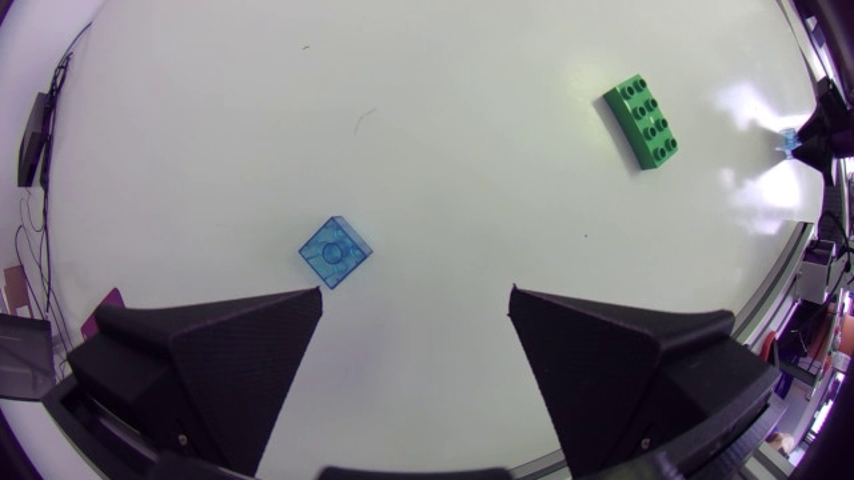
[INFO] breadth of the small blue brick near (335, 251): 3 cm
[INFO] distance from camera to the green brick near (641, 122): 16 cm
